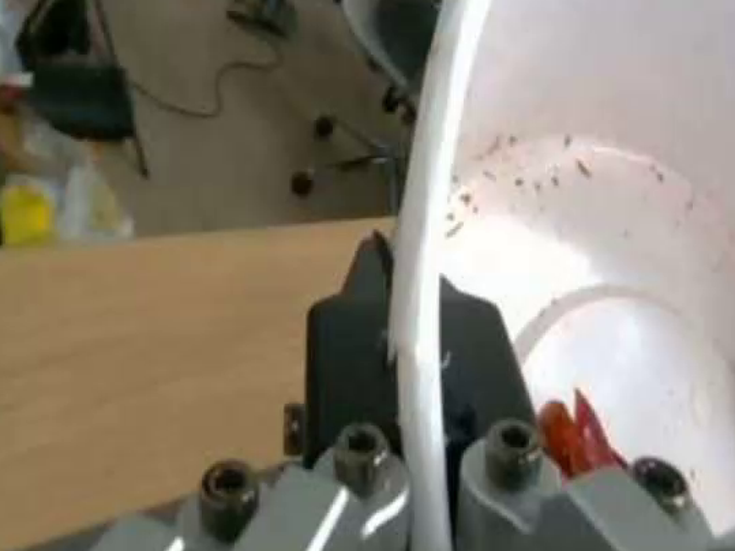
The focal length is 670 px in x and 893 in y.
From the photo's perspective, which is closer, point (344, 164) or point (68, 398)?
point (68, 398)

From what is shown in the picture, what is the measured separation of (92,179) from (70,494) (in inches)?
50.34

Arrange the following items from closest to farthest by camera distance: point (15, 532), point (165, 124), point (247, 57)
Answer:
point (15, 532), point (165, 124), point (247, 57)

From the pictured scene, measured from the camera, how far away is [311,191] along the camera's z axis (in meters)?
2.416

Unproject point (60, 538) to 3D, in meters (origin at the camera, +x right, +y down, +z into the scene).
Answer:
(-0.231, 0.148, 0.482)

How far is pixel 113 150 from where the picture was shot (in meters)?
2.106

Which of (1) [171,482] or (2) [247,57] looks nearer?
(1) [171,482]

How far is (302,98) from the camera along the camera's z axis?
2.799m

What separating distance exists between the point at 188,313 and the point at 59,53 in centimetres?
176.2

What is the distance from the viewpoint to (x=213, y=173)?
2.265 metres

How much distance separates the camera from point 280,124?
2.617m

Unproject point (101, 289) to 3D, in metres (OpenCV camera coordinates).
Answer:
(-0.265, 0.011, 0.644)

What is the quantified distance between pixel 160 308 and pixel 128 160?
1.588 m

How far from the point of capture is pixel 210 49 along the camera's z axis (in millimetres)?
2736

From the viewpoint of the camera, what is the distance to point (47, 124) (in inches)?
69.09

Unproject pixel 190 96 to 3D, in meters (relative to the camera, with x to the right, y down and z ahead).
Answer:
(-0.672, -0.510, 2.477)

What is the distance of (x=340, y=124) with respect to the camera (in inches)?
109.91

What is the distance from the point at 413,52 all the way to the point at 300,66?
1060 millimetres

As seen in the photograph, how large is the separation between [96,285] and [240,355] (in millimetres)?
153

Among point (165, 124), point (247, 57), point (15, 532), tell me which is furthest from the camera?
point (247, 57)

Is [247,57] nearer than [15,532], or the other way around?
[15,532]

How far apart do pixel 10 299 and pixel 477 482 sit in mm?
601

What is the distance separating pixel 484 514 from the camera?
98 mm
